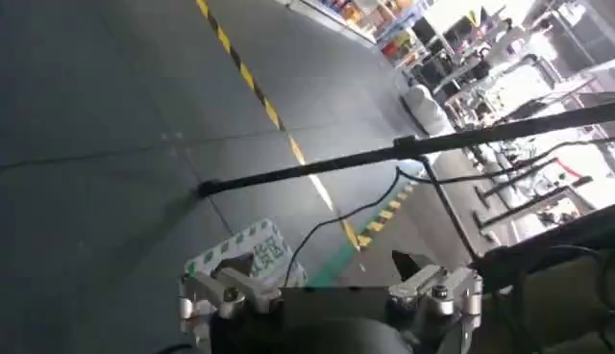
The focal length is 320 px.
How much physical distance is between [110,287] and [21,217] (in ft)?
0.544

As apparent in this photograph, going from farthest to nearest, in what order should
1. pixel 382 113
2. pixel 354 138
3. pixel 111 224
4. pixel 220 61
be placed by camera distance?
pixel 382 113, pixel 354 138, pixel 220 61, pixel 111 224

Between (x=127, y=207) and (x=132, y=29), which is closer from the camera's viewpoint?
(x=127, y=207)

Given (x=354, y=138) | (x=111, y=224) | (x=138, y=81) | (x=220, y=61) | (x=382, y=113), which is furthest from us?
(x=382, y=113)

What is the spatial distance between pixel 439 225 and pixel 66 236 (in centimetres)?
201.5

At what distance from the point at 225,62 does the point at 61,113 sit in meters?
0.689

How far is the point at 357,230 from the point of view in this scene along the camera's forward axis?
1236 mm

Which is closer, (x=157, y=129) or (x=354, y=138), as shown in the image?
(x=157, y=129)

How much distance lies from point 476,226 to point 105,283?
3047 mm

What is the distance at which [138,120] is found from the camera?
74.6 centimetres

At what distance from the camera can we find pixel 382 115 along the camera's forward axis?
8.586 feet

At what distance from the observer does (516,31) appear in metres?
2.828

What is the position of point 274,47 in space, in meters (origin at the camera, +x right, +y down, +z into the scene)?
(-0.195, -0.714, 1.674)

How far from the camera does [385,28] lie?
146.90 inches

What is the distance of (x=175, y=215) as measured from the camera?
678mm

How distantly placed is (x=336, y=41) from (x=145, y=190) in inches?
105.29

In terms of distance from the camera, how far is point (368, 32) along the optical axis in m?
3.560

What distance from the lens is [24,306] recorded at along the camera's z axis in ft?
1.400

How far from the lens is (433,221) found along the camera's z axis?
6.679 ft

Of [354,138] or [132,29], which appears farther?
[354,138]

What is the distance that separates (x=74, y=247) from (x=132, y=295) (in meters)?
0.119

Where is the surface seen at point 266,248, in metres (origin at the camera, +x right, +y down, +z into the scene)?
(-0.116, 0.169, 0.827)

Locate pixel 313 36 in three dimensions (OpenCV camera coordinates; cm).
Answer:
(1.9, -113.1, 244.3)
